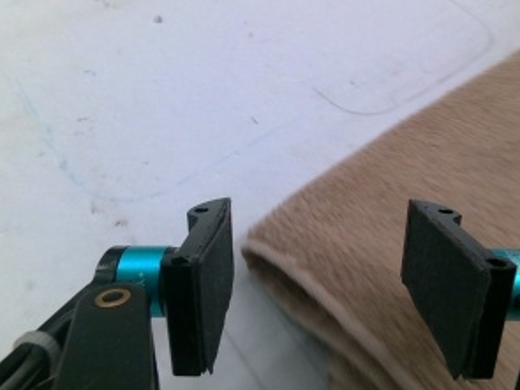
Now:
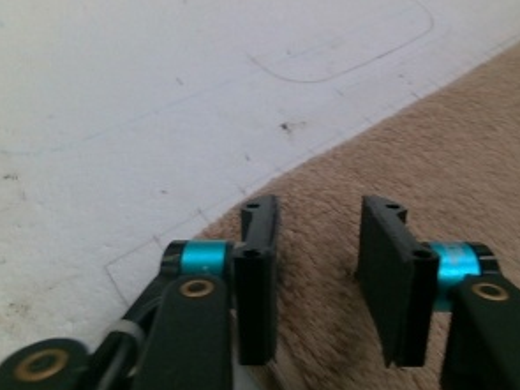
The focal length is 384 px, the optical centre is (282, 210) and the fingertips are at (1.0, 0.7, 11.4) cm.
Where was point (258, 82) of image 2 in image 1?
[326, 116]
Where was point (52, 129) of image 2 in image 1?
[149, 175]
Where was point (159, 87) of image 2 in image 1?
[237, 127]
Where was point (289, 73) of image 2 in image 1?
[355, 105]
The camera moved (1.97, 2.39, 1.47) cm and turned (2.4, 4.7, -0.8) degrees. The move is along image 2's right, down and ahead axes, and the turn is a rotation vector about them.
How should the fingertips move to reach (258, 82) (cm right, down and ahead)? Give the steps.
In image 1: (326, 116)
Lens distortion: small
With the camera's turn undone = (326, 116) rotated by (-2.4, -4.7, 0.8) degrees = (295, 134)
Disparity in y = 134 - 82 = 52 px
Pixels from centre = 134 - 210 = -76 px
Depth = (focal length × move down - pixels from centre × move ahead) / disparity = (384 × 2.39 - (-76) × 1.47) / 52 = (917.76 - (-111.72)) / 52 = 1029.48 / 52 = 19.8 cm
Right of the camera = (x - centre x) × depth / focal length = (258 - 282) × 19.8 / 384 = -1.2 cm
Down from the camera = (y - centre y) × depth / focal length = (82 - 210) × 19.8 / 384 = -6.6 cm
From the fingertips = (right, down, depth) - fingertips = (-1.2, -6.6, 19.8) - (1.0, 0.7, 11.4) = (-2.2, -7.3, 8.4) cm
Between the fingers? no
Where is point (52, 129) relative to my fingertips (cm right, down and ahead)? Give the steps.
In image 1: (149, 175)
Lens distortion: small
With the camera's turn undone = (149, 175) rotated by (-2.4, -4.7, 0.8) degrees = (113, 188)
Disparity in x = 113 - 52 = 61 px
Pixels from centre = 113 - 282 = -169 px
Depth = (focal length × move right - pixels from centre × move ahead) / disparity = (384 × 1.97 - (-169) × 1.47) / 61 = (756.48 - (-248.43)) / 61 = 1004.91 / 61 = 16.5 cm
Right of the camera = (x - centre x) × depth / focal length = (52 - 282) × 16.5 / 384 = -9.9 cm
Down from the camera = (y - centre y) × depth / focal length = (129 - 210) × 16.5 / 384 = -3.5 cm
From the fingertips = (right, down, depth) - fingertips = (-9.9, -3.5, 16.5) - (1.0, 0.7, 11.4) = (-10.9, -4.2, 5.1) cm
Between the fingers? no
